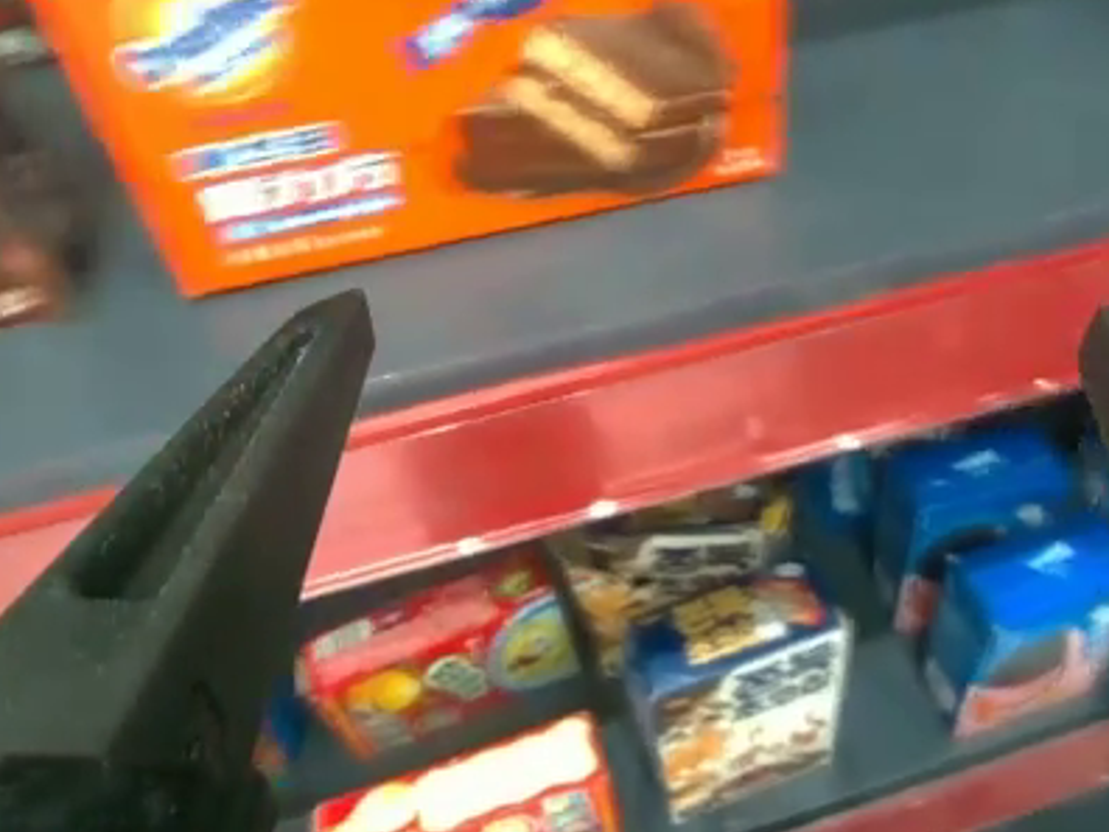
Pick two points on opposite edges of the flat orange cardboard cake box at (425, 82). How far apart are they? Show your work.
Real span: about 18.3 cm
Opposite edges: (71, 82), (782, 82)
Apparent span = 782 - 71 = 711 px
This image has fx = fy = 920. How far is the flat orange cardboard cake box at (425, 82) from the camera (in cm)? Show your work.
Distance = focal length * real span / apparent span = 920 * 18.3 / 711 = 23.7 cm
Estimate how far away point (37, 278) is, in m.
0.253
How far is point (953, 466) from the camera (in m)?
0.570
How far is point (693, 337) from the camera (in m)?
0.247
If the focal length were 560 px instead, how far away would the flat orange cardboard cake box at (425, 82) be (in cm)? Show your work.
Distance = focal length * real span / apparent span = 560 * 18.3 / 711 = 14.4 cm
